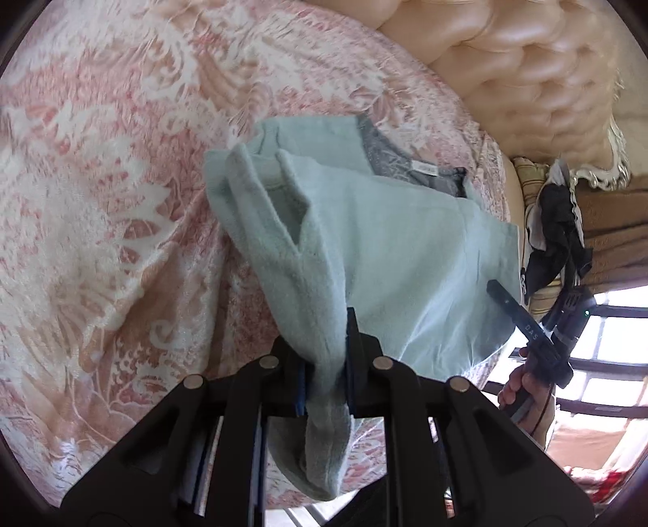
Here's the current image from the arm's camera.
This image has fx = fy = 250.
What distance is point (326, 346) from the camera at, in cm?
8.4 centimeters.

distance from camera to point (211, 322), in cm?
13.5 centimeters.

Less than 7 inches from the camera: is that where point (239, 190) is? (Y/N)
Y.

